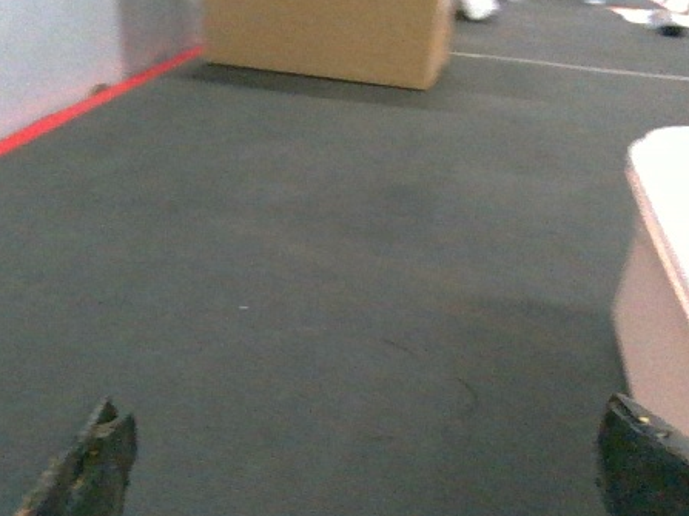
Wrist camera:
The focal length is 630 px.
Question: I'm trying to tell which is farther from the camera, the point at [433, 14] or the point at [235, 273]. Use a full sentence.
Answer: Checking the point at [433, 14] against the point at [235, 273], the farther from the camera turns out to be the point at [433, 14].

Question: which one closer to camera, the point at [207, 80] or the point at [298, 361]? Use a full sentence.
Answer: For the point at [207, 80] versus the point at [298, 361], closer to the camera is the point at [298, 361].

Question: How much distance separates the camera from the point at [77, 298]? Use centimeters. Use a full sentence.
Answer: The estimated depth of the point at [77, 298] from the camera is 53.8cm.

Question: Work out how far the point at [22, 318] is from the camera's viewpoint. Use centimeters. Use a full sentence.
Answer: In camera coordinates, the point at [22, 318] has a depth of 50.8cm.

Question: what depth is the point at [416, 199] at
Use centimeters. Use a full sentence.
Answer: Judging by eye, the point at [416, 199] is 76.2cm from the camera.

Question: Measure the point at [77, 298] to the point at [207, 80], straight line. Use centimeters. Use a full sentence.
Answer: The distance of the point at [77, 298] from the point at [207, 80] is about 73.2cm.

